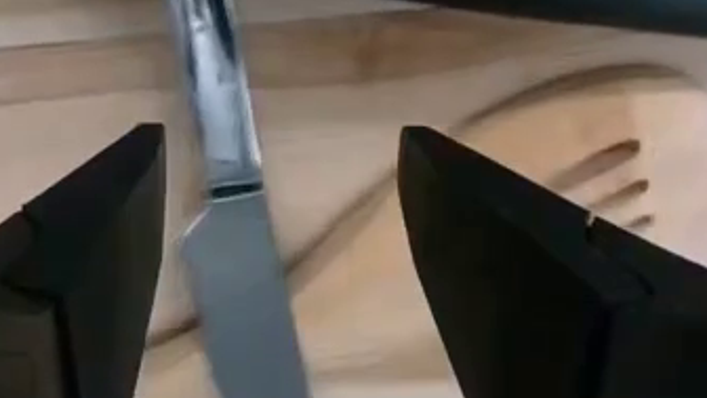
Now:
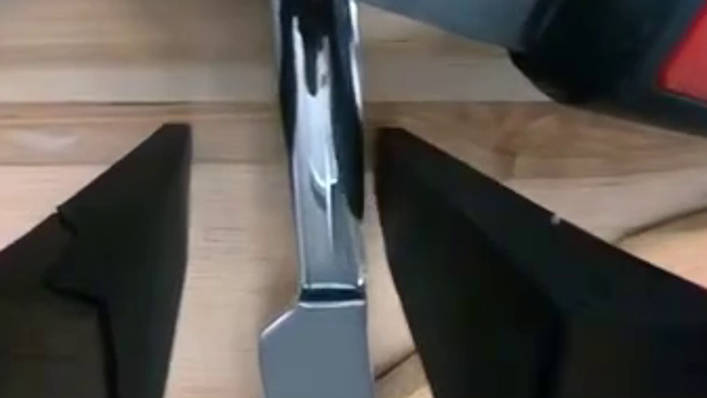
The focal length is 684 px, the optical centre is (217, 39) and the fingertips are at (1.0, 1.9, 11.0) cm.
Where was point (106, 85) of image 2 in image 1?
[29, 31]
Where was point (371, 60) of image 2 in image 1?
out of view
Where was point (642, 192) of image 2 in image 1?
[478, 82]
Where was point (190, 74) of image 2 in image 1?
[99, 14]
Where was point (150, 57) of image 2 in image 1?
[64, 3]
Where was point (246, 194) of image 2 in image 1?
[156, 113]
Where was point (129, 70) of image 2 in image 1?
[47, 16]
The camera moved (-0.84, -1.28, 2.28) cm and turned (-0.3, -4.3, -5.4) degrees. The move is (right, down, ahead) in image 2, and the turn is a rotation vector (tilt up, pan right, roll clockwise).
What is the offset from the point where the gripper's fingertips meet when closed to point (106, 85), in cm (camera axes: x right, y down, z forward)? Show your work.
Same point in image 1: (29, 31)
Lens distortion: small
Without the rotation = (29, 31) rotated by (0.3, 4.3, 5.4) degrees = (85, 13)
Shift in y = 13 − 85 = -72 px
Pixels from centre = 13 − 39 = -26 px
Depth = (focal length × move down − pixels from centre × move ahead) / shift = (684 × (-1.28) − (-26) × 2.28) / (-72) = (-875.52 − (-59.28)) / (-72) = -816.24 / (-72) = 11.3 cm
Right of the camera = (x − centre x) × depth / focal length = (106 − 217) × 11.3 / 684 = -1.8 cm
Down from the camera = (y − centre y) × depth / focal length = (85 − 39) × 11.3 / 684 = 0.8 cm
From the fingertips = (right, down, depth) − fingertips = (-1.8, 0.8, 11.3) − (1.0, 1.9, 11.0) = (-2.8, -1.1, 0.3) cm
Between the fingers? maybe
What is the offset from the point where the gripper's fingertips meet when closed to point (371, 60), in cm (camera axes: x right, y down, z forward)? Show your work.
Same point in image 1: out of view, so can't triangulate
Depth by eye ≈ 10.3 cm
Right of the camera = (x − centre x) × depth / focal length = (371 − 217) × 10.3 / 684 = 2.3 cm
Down from the camera = (y − centre y) × depth / focal length = (60 − 39) × 10.3 / 684 = 0.3 cm
From the fingertips = (right, down, depth) − fingertips = (2.3, 0.3, 10.3) − (1.0, 1.9, 11.0) = (1.3, -1.6, -0.7) cm
Between the fingers? maybe
